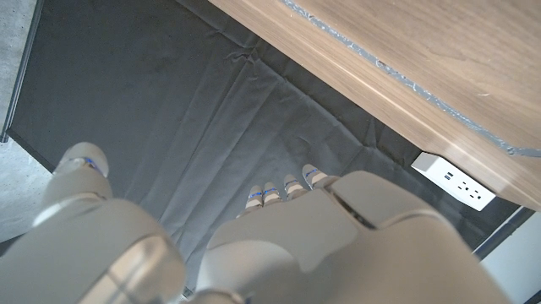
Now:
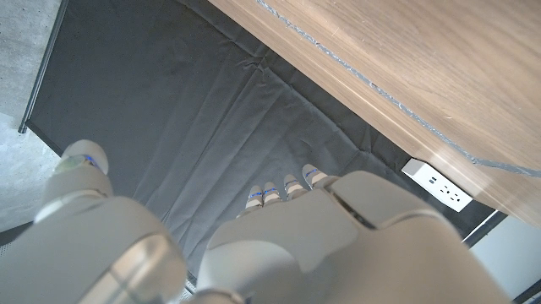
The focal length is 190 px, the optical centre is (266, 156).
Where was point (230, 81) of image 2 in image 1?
[219, 76]
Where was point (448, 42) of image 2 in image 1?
out of view
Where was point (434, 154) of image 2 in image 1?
[453, 145]
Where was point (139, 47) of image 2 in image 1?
[121, 44]
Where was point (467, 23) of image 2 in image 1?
out of view
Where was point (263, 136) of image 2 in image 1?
[257, 134]
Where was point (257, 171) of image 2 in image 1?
[252, 172]
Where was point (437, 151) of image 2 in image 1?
[457, 142]
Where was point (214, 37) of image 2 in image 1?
[199, 29]
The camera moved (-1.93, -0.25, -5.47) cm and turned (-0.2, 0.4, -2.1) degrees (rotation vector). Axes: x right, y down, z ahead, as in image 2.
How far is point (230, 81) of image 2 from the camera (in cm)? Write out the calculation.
Same point in image 1: (219, 76)
Lens distortion: small, but non-square pixels can throw off triangulation
Estimated depth: about 62.5 cm
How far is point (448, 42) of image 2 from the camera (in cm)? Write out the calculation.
Same point in image 1: out of view, so can't triangulate
Estimated depth: about 14.5 cm
